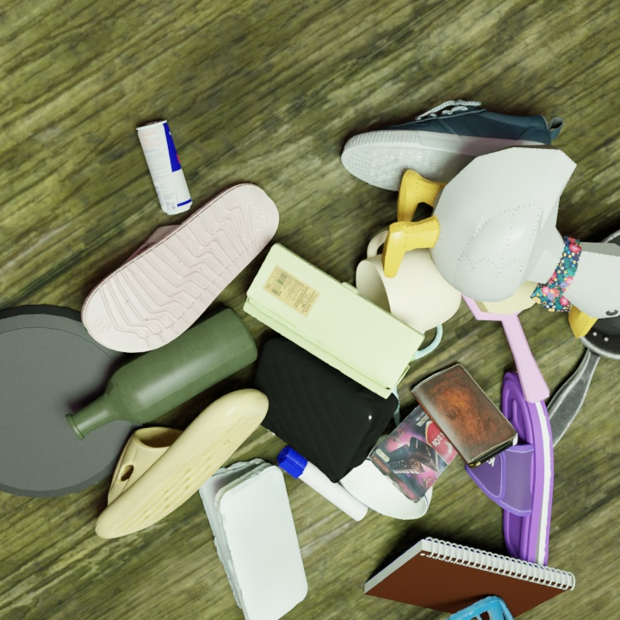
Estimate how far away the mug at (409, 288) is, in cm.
88.5
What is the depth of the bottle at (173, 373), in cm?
85.1
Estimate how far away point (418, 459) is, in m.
0.905
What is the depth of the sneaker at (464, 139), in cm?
85.3
